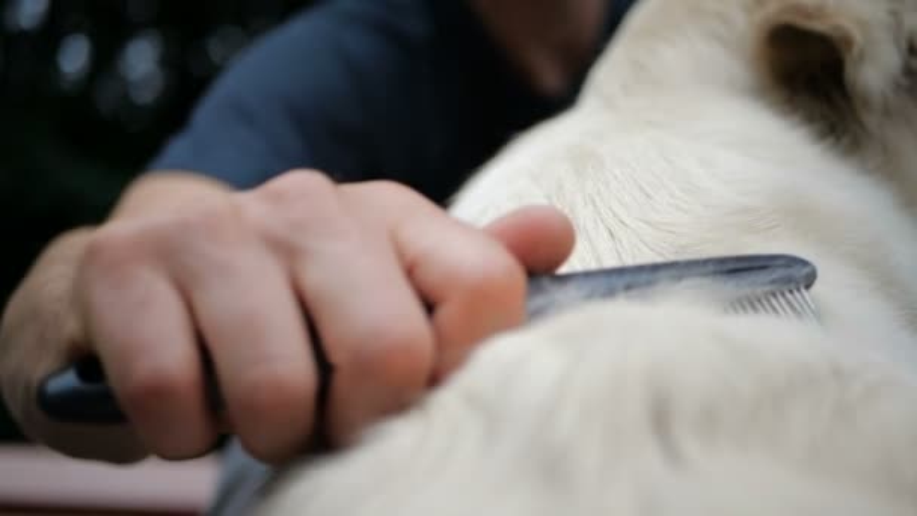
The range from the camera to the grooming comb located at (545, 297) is 42.5 centimeters.
